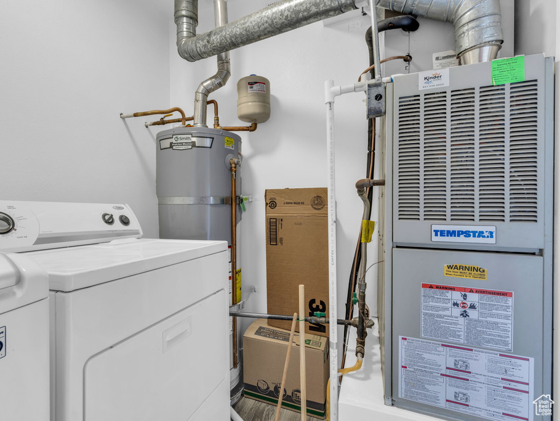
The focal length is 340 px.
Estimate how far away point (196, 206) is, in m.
1.68
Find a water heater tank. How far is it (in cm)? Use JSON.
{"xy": [200, 198], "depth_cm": 168.2}
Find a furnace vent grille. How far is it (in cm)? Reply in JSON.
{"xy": [469, 155], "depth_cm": 103.0}
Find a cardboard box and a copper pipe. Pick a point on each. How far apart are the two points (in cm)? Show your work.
Cardboard box: at (297, 254), depth ≈ 177.4 cm
Copper pipe: at (234, 258), depth ≈ 179.9 cm
Difference across the image ≈ 33.1 cm
Depth difference = 179.9 - 177.4 = 2.5 cm
Straight-line distance = √(difference across the image² + depth difference²) = √(33.1² + 2.5²) = 33.2 cm
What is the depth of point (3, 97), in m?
1.37
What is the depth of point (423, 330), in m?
1.08
